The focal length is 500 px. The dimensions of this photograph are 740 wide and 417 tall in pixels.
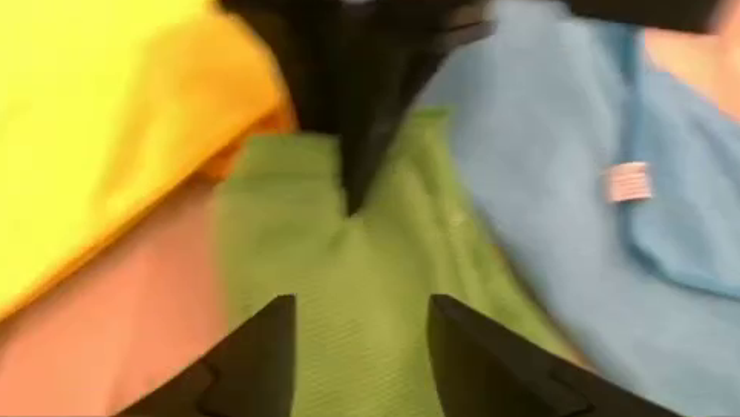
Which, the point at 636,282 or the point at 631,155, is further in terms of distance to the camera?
the point at 631,155

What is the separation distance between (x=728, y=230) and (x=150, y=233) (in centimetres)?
27.2

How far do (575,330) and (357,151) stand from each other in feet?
0.415

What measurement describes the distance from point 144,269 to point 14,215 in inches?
2.17

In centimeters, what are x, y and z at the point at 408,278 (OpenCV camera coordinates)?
(1.5, 2.8, 19.9)

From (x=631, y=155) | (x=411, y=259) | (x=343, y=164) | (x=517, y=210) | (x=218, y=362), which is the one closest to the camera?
(x=218, y=362)

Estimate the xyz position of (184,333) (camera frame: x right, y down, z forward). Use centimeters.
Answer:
(-7.2, 4.8, 18.7)

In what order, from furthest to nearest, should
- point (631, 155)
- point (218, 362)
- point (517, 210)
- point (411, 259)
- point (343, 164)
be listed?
point (631, 155), point (517, 210), point (411, 259), point (343, 164), point (218, 362)

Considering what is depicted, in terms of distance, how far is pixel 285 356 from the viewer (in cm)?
9.1

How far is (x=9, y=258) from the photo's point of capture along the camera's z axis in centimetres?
17.8

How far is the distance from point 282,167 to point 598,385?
13.4cm

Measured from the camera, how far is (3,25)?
0.768 ft

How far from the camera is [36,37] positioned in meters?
0.234

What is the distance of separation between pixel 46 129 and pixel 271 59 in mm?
119

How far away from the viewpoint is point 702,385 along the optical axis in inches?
8.69

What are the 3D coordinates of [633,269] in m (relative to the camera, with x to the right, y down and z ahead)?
(0.121, 0.028, 0.241)

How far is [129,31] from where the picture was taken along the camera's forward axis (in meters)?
0.241

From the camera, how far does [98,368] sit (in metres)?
0.173

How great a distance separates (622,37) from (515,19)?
85 mm

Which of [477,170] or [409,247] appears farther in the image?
[477,170]

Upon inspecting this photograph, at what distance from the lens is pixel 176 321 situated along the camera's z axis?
0.188 m

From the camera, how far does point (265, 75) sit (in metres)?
0.234

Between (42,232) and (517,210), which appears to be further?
(517,210)
